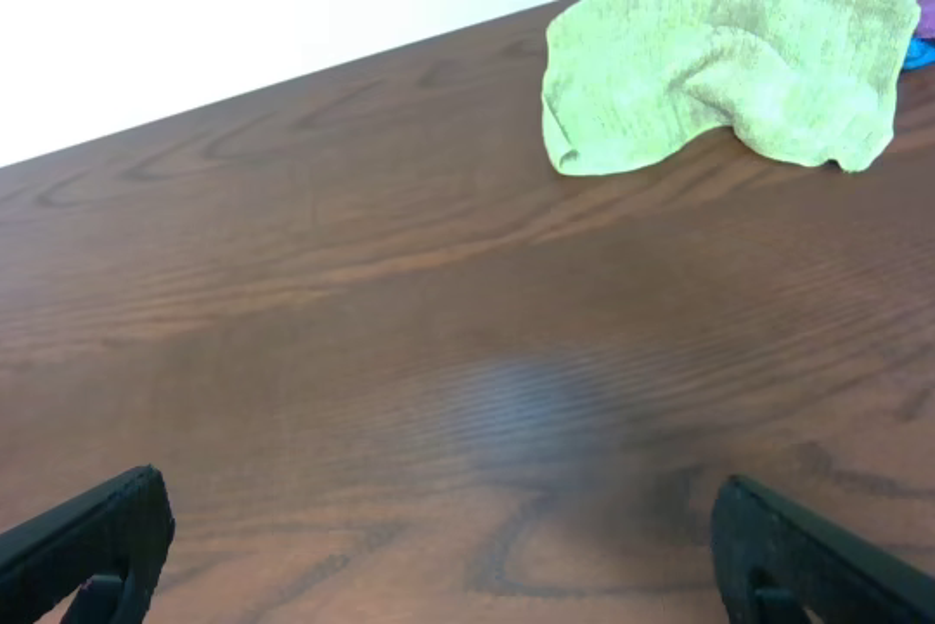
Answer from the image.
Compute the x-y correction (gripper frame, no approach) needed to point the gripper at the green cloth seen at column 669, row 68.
Right 17 centimeters; up 6 centimeters
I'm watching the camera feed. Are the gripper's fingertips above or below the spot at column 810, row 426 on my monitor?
Below
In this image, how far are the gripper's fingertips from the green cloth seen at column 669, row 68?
About 42 centimeters
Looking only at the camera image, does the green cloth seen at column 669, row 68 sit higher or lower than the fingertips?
Higher
